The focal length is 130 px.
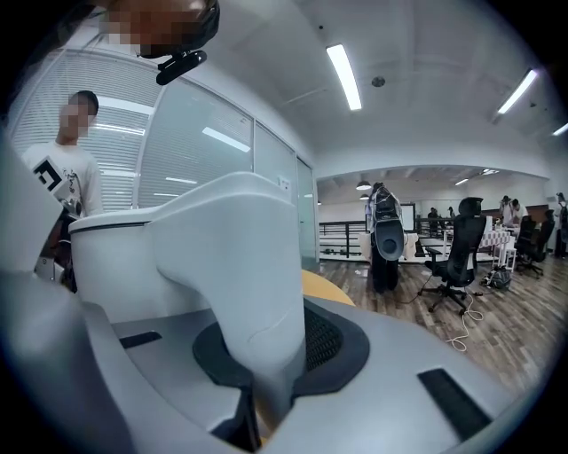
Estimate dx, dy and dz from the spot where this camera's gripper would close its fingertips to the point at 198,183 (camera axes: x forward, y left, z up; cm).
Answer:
(82.0, 67.5, 40.9)

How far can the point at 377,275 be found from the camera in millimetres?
1528

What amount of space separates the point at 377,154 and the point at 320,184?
240.7 centimetres

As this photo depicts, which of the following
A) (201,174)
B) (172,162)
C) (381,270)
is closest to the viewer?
(172,162)

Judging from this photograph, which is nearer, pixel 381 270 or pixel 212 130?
pixel 212 130

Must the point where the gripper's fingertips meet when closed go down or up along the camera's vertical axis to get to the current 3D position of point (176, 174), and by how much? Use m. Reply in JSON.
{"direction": "up", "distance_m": 0.441}

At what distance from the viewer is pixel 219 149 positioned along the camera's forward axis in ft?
3.505

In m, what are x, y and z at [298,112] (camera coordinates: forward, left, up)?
(2.475, -0.317, 2.629)

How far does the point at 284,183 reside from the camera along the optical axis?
1.984 m

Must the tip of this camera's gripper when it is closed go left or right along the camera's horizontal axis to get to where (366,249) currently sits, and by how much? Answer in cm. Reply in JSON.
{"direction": "right", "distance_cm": 130.3}

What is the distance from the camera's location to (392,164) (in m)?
2.309

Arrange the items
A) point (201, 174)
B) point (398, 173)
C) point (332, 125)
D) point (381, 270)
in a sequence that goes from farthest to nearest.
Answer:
1. point (398, 173)
2. point (332, 125)
3. point (381, 270)
4. point (201, 174)

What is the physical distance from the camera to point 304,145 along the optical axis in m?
2.722

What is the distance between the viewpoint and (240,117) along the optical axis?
125.3cm

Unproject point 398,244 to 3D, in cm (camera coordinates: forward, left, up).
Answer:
(116.5, -119.6, -17.2)

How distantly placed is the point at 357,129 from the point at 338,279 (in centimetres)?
341.9

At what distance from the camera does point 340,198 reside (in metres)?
4.891

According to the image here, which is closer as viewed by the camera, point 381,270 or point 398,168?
point 381,270

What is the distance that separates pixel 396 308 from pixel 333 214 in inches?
173.67

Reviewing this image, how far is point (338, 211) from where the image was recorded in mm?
5090

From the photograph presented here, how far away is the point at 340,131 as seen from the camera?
110.78 inches

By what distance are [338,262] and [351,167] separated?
228.5 cm

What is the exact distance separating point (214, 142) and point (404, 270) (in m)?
3.406

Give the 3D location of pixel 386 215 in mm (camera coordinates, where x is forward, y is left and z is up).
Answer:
(1283, -1134, 145)

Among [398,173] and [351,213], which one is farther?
[351,213]

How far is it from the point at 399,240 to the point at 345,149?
2.640 m

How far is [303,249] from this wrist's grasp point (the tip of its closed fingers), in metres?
2.463
